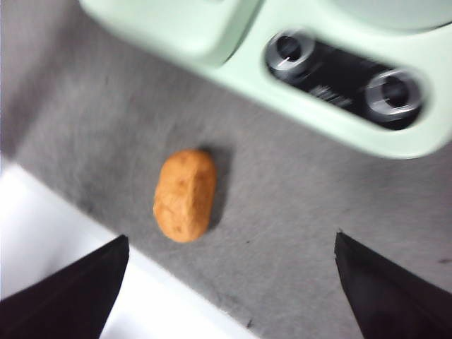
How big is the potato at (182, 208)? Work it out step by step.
Real size: about 9.0 cm
Opposite edges: (177, 241), (191, 150)
Apparent size = sqrt((191 - 177)^2 + (241 - 150)^2) = 92 px
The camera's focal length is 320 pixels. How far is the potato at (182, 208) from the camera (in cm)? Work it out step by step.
Distance from the camera = focal length * real size / apparent size = 320 * 9.0 / 92 = 31.3 cm
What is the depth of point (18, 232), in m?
0.408
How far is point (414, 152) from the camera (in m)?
0.239
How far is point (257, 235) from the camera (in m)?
0.320
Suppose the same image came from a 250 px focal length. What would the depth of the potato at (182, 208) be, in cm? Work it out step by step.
Distance from the camera = focal length * real size / apparent size = 250 * 9.0 / 92 = 24.5 cm
